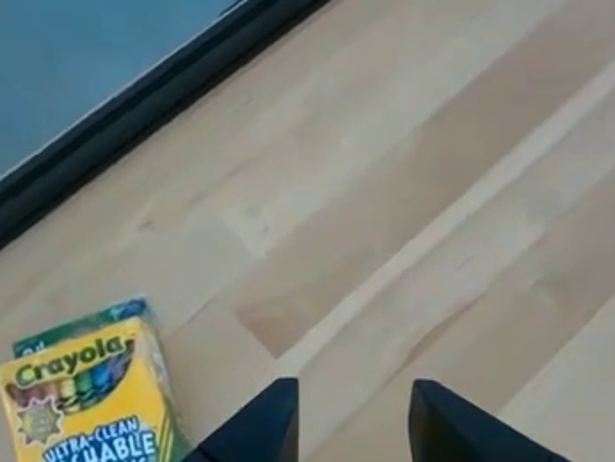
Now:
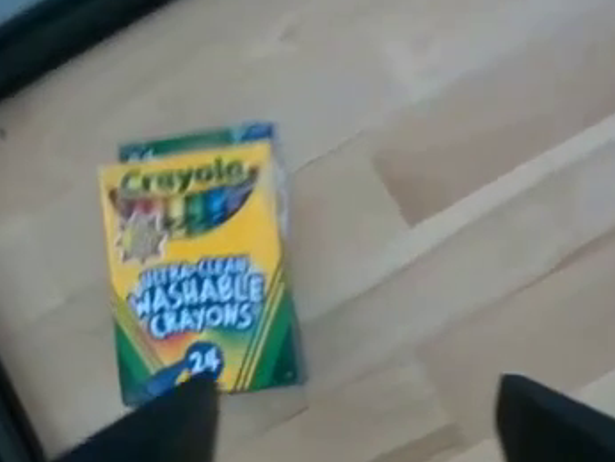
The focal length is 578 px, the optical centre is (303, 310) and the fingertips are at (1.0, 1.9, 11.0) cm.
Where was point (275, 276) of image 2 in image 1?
[163, 427]
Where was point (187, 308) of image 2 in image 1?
out of view
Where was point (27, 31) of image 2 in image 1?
out of view
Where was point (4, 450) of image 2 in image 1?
out of view
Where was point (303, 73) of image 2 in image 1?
[162, 253]
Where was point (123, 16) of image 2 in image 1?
[7, 234]
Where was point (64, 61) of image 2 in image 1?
out of view
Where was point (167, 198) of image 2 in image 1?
[59, 381]
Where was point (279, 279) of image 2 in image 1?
[168, 429]
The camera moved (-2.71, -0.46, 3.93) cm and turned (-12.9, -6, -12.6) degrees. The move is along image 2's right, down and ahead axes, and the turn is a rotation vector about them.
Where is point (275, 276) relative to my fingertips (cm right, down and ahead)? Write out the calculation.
Same point in image 1: (163, 427)
Lens distortion: small
Corrected for the turn = (163, 427) rotated by (12.9, 6, 12.6) degrees = (220, 270)
Shift in x = 220 − 275 = -55 px
Pixels from centre = 220 − 303 = -83 px
Depth = (focal length × move right − pixels from centre × move ahead) ÷ shift = (578 × (-2.71) − (-83) × 3.93) ÷ (-55) = (-1566.38 − (-326.19)) ÷ (-55) = -1240.19 ÷ (-55) = 22.5 cm
Right of the camera = (x − centre x) × depth ÷ focal length = (275 − 303) × 22.5 ÷ 578 = -1.1 cm
Down from the camera = (y − centre y) × depth ÷ focal length = (276 − 310) × 22.5 ÷ 578 = -1.3 cm
Offset = (right, down, depth) − fingertips = (-1.1, -1.3, 22.5) − (1.0, 1.9, 11.0) = (-2.1, -3.2, 11.5) cm
Would the fingertips close on that exact spot? no
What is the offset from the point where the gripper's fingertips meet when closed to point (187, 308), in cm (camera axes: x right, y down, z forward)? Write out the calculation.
Same point in image 1: out of view, so can't triangulate
Depth ≈ 22.4 cm
Right of the camera = (x − centre x) × depth ÷ focal length = (187 − 303) × 22.4 ÷ 578 = -4.5 cm
Down from the camera = (y − centre y) × depth ÷ focal length = (308 − 310) × 22.4 ÷ 578 = -0.1 cm
Offset = (right, down, depth) − fingertips = (-4.5, -0.1, 22.4) − (1.0, 1.9, 11.0) = (-5.5, -2.0, 11.4) cm
Would the fingertips close on that exact spot? no
